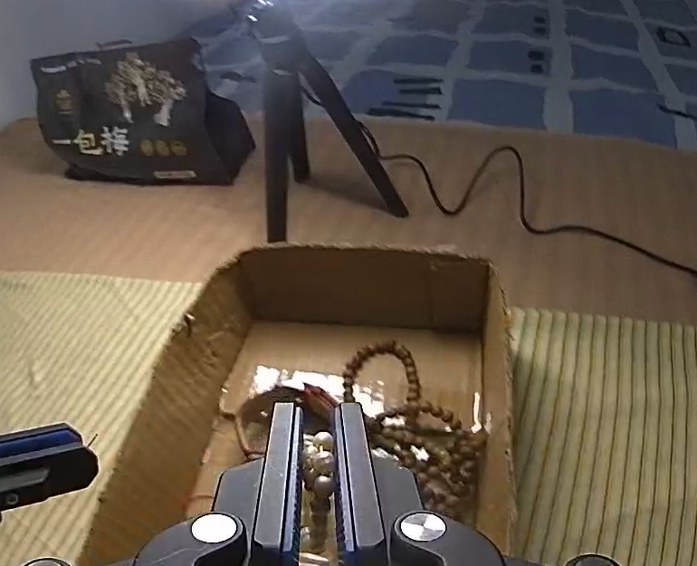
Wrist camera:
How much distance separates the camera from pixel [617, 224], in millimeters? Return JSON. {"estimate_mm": 410}
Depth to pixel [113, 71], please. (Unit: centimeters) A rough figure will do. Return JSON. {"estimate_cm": 47}
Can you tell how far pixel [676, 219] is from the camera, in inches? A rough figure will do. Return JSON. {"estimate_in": 16}
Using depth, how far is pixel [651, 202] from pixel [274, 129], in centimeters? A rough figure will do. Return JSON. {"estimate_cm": 32}
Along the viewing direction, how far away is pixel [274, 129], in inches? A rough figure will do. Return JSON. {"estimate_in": 15}
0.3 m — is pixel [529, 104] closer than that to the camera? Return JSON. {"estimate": false}
